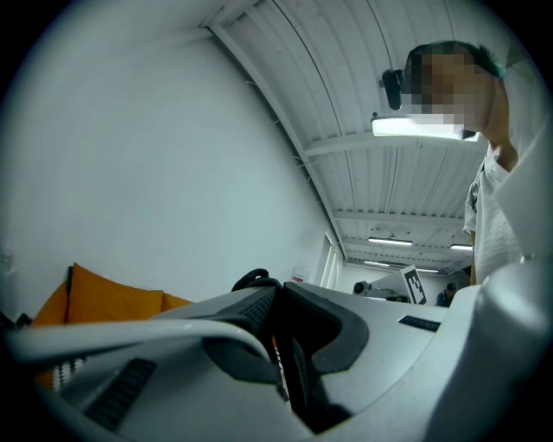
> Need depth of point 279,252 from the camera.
1.65m
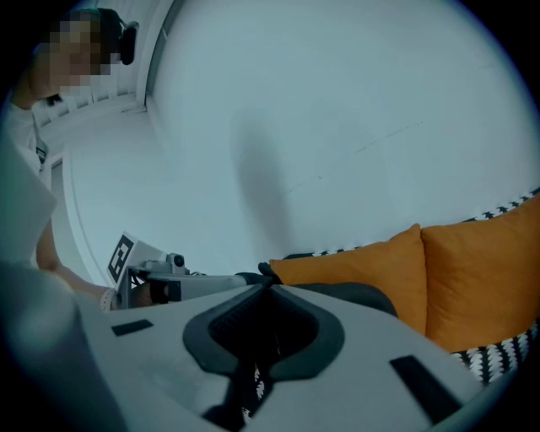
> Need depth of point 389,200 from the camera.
0.28m
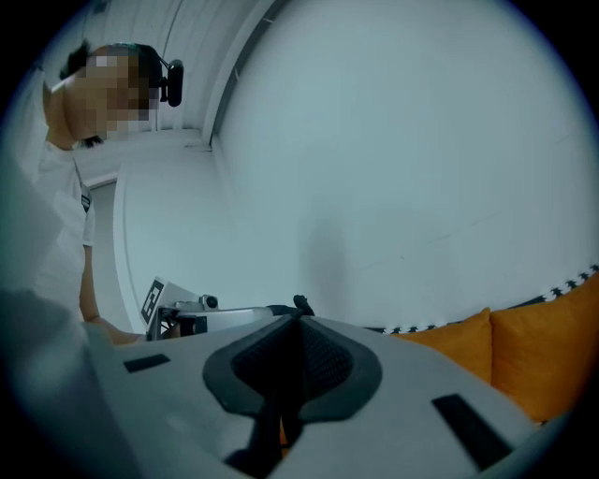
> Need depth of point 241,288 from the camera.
1.03m
